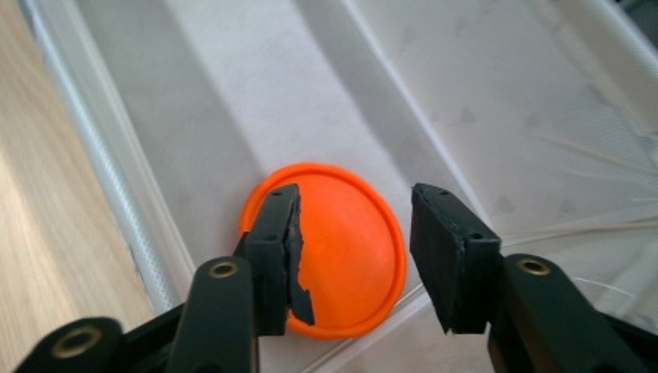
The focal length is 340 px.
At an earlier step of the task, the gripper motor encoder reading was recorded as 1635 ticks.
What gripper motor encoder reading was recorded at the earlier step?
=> The recorded gripper motor encoder reading was 1635 ticks.
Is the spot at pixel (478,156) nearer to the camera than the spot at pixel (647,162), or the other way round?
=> the spot at pixel (647,162)
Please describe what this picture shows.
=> The picture shows a black two-jawed gripper open above a round orange object in a pale, translucent container, with a light wood-grain surface to the left.
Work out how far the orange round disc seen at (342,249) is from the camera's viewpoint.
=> approx. 28.4 cm
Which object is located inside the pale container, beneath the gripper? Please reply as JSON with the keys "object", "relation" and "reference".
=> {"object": "round orange object", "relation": "in", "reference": "pale container"}
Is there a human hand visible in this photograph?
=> No, there is no human hand visible in the photograph.
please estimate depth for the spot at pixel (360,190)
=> approx. 30.0 cm
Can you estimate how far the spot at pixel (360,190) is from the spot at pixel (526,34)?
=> approx. 17.1 cm
